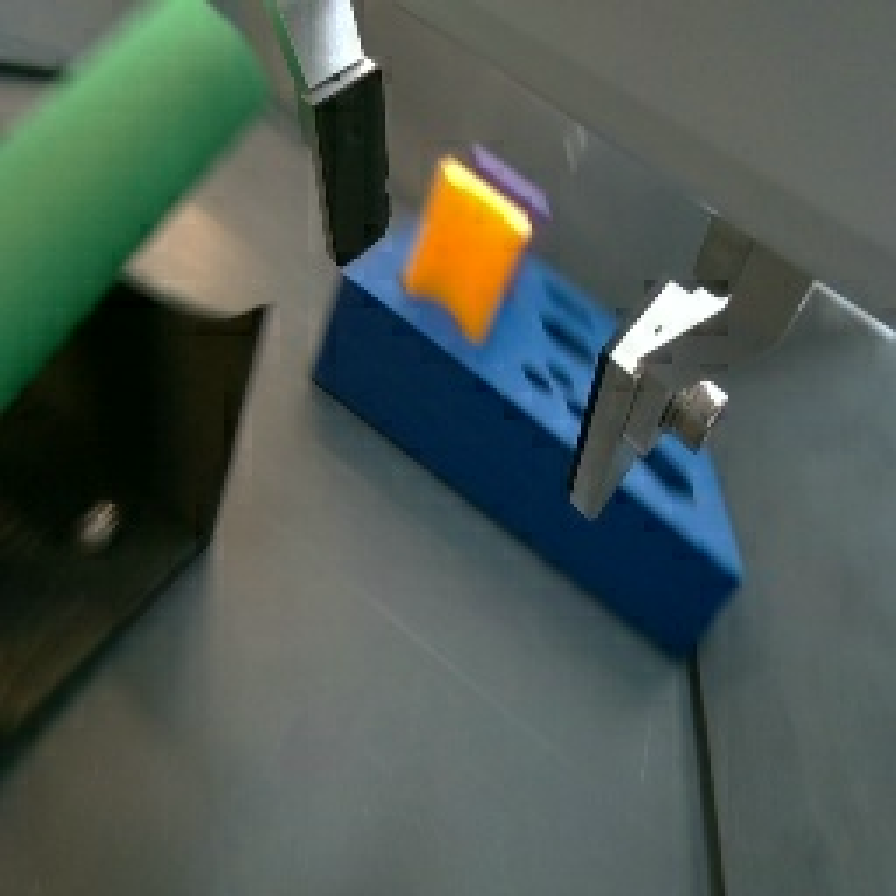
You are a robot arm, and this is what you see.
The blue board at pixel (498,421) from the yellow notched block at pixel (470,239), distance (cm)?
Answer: about 7.3 centimetres
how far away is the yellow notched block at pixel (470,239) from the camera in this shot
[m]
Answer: about 0.282 metres
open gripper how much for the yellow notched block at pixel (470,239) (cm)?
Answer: about 5.1 centimetres
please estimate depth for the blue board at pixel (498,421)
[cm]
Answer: about 27.3 centimetres
